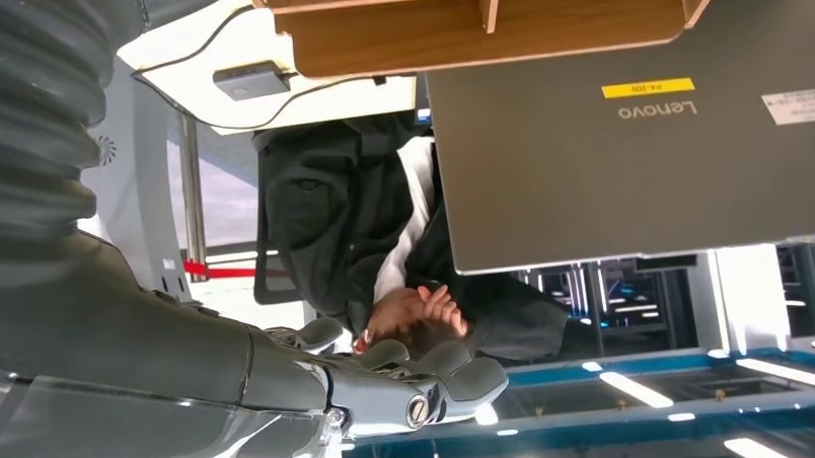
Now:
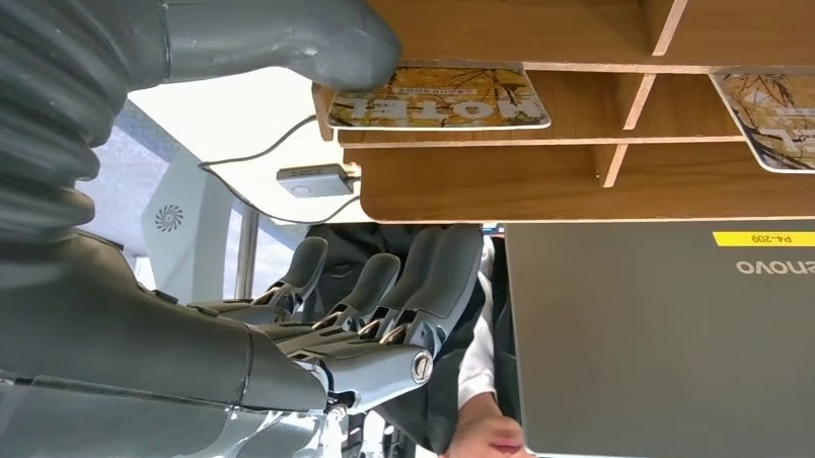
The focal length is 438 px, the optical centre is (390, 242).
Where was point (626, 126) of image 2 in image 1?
out of view
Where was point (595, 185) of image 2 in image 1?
[482, 34]
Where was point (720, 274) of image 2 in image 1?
[605, 121]
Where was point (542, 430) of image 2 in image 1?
[471, 254]
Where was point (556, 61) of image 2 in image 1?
out of view
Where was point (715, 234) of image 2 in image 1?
[603, 88]
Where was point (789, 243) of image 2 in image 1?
[659, 90]
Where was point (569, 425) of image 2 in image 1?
[488, 248]
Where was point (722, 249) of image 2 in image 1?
[607, 100]
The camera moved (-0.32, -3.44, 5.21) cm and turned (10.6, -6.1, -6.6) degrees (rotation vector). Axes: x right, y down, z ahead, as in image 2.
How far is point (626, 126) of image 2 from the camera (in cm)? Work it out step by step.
In image 1: out of view, so can't triangulate
Estimated depth ≈ 15.2 cm
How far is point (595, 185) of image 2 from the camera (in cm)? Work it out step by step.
In image 1: (482, 34)
Lens distortion: small
Without the rotation = (482, 34) rotated by (-10.6, 6.1, 6.6) degrees = (543, 135)
Shift in x = 543 - 595 = -52 px
Pixels from centre = 543 - 390 = 153 px
Depth = (focal length × move right - pixels from centre × move ahead) / shift = (438 × (-0.32) - 153 × 5.21) / (-52) = (-140.16 - 797.13) / (-52) = -937.29 / (-52) = 18.0 cm
